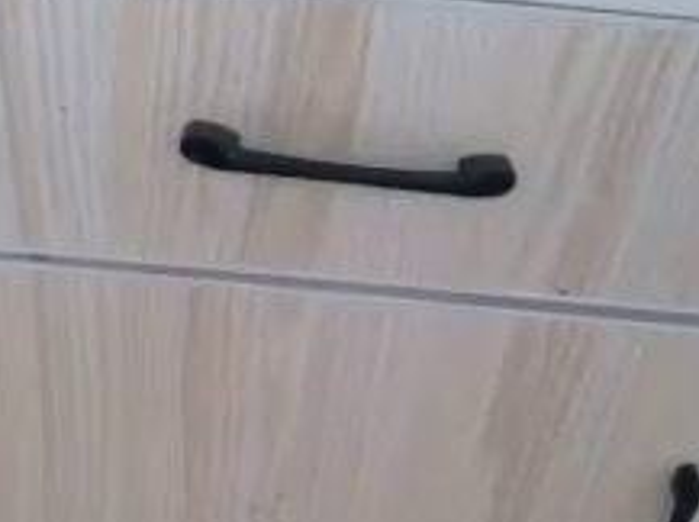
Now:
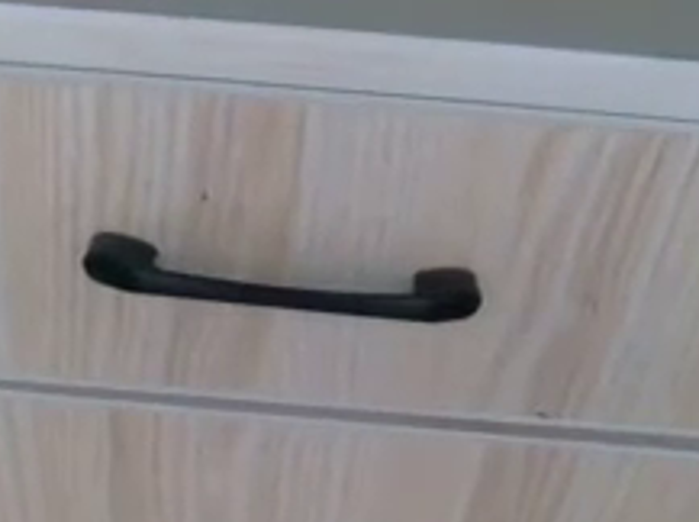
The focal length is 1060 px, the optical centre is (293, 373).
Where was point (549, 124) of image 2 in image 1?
[576, 23]
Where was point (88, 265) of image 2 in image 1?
[182, 148]
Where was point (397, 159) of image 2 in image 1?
[449, 54]
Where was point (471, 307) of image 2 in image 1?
[505, 187]
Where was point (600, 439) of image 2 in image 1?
[614, 316]
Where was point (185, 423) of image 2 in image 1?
[254, 302]
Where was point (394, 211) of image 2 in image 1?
[444, 101]
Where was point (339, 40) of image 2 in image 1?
out of view
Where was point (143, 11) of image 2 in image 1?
out of view
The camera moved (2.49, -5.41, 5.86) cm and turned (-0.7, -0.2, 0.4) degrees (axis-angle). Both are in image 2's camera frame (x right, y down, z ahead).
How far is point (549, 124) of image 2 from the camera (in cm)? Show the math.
Same point in image 1: (576, 23)
Lens distortion: small
With the camera's turn undone = (576, 23) rotated by (0.7, 0.2, -0.4) degrees = (579, 6)
Parallax in y = 6 - 124 = -118 px
Pixels from centre = 6 - 373 = -367 px
Depth = (focal length · move down - pixels from centre · move ahead) / parallax = (1060 · (-5.41) - (-367) · 5.86) / (-118) = (-5734.6 - (-2150.62)) / (-118) = -3583.98 / (-118) = 30.4 cm
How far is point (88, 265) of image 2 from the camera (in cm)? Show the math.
Same point in image 1: (182, 148)
Lens distortion: small
With the camera's turn undone = (182, 148) rotated by (0.7, 0.2, -0.4) degrees = (184, 135)
Parallax in y = 135 - 265 = -130 px
Pixels from centre = 135 - 373 = -238 px
Depth = (focal length · move down - pixels from centre · move ahead) / parallax = (1060 · (-5.41) - (-238) · 5.86) / (-130) = (-5734.6 - (-1394.68)) / (-130) = -4339.92 / (-130) = 33.4 cm
